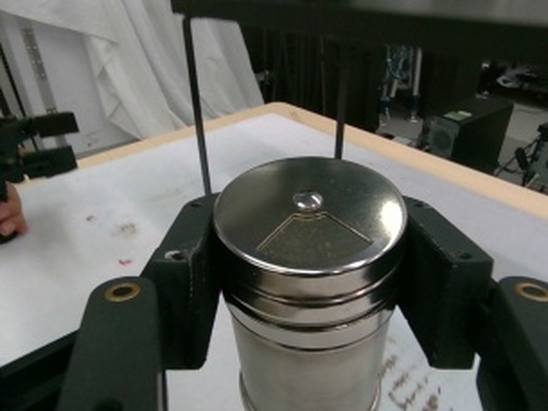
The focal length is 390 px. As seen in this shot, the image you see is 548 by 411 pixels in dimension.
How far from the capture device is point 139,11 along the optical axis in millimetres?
1617

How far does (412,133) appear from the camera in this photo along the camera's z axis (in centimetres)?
230.8

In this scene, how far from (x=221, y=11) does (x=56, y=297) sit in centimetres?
26.7

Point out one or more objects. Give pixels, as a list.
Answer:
- shiny metal canister (309, 284)

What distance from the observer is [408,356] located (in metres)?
0.273

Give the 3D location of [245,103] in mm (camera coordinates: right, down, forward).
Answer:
(-152, -543, 2062)

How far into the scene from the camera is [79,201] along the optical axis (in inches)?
18.02

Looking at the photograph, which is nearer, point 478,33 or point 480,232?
point 478,33

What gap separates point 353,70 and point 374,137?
1.511 metres

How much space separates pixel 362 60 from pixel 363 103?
24.4 cm

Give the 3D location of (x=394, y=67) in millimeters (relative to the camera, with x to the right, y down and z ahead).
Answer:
(684, -787, 2215)

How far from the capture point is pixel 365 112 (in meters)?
2.206

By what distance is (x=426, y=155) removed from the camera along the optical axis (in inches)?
22.48

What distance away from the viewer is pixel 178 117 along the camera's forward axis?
1889mm

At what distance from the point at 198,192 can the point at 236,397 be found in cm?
26.6

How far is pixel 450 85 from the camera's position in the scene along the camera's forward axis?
7.424 feet

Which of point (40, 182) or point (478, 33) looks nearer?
point (478, 33)

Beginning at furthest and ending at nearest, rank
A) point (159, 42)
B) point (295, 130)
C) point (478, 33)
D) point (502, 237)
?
point (159, 42), point (295, 130), point (502, 237), point (478, 33)
